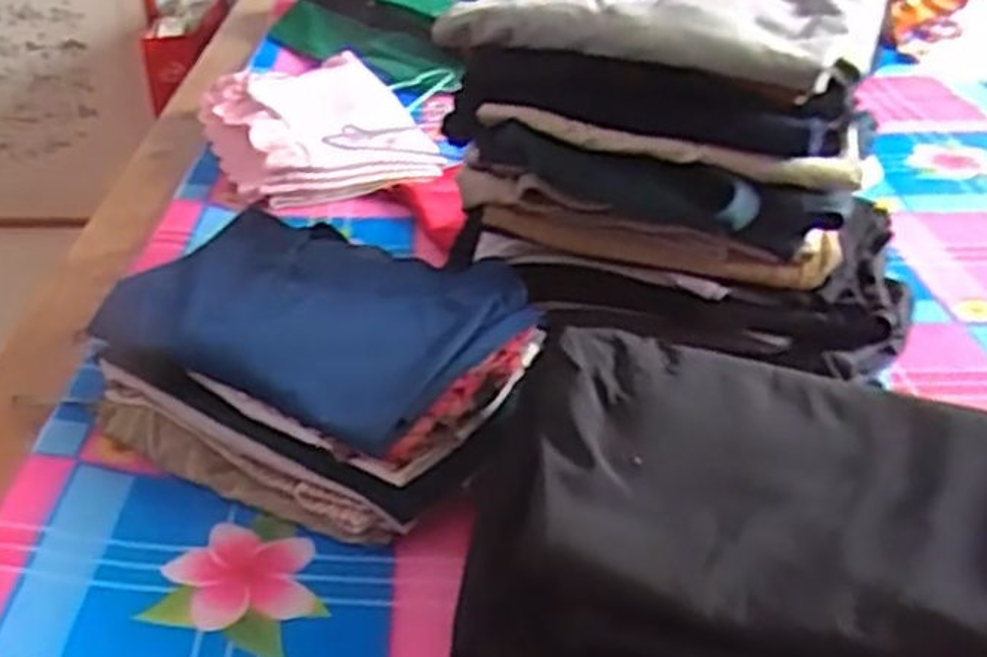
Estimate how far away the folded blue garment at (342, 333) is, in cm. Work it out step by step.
Endpoints: (89, 333), (539, 312)
True size ~ 36.5 cm
Size in pixels = sqrt((539 - 89)**2 + (333 - 312)**2) = 450 px
Focal length ~ 1030 px
Distance = focal length * true size / size in pixels = 1030 * 36.5 / 450 = 83.5 cm
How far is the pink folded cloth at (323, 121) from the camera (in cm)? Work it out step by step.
Endpoints: (199, 113), (447, 165)
True size ~ 32.7 cm
Size in pixels = sqrt((447 - 199)**2 + (165 - 113)**2) = 253 px
Distance = focal length * true size / size in pixels = 1030 * 32.7 / 253 = 133.1 cm
